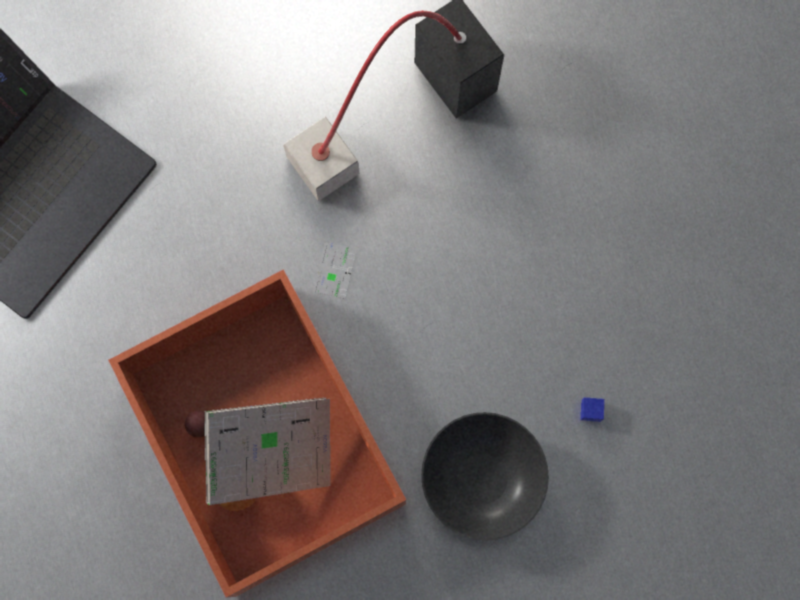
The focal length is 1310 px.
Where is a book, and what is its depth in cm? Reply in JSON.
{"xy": [267, 450], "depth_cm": 198.6}
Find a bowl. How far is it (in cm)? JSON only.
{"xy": [485, 476], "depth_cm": 206.6}
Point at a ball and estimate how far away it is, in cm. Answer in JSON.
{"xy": [195, 424], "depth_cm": 204.3}
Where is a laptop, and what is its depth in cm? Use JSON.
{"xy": [53, 179], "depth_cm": 216.2}
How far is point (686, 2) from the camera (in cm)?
224.3
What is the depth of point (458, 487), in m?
2.063
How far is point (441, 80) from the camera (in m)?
2.129
